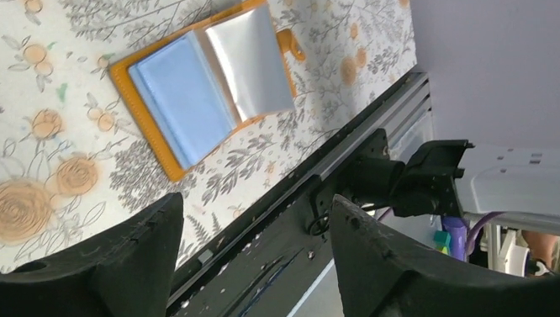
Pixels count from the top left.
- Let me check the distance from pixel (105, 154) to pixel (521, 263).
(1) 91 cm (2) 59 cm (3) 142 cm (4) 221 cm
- 3
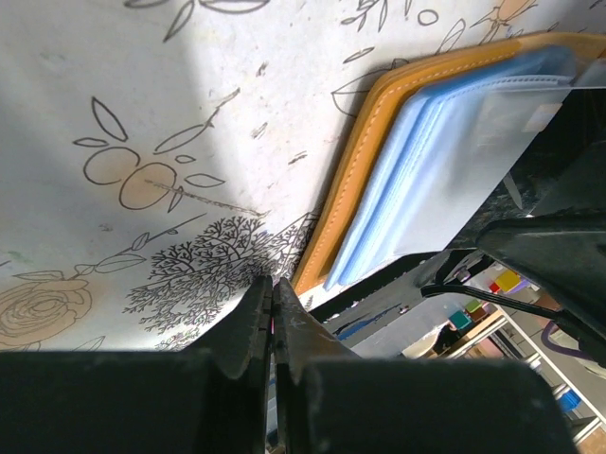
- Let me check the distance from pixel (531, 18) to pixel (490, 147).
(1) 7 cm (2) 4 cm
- 2
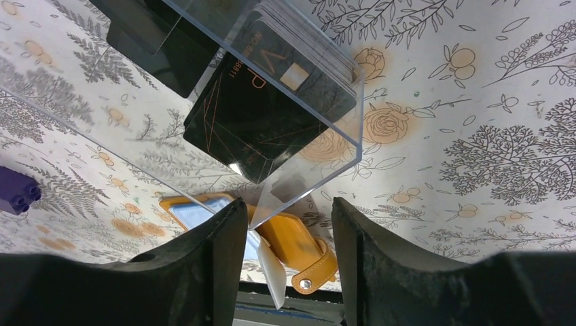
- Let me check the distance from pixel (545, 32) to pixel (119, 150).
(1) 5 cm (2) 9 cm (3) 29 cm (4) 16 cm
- 3
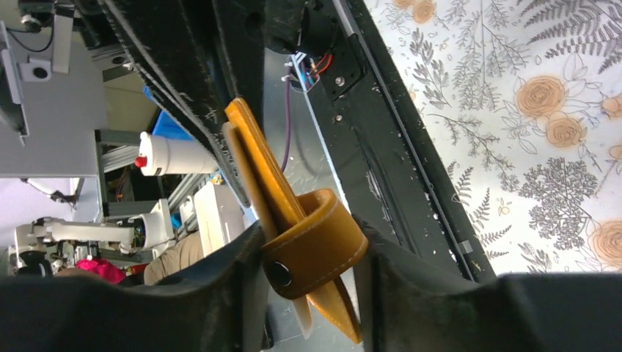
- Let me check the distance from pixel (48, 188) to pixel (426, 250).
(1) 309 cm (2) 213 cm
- 1
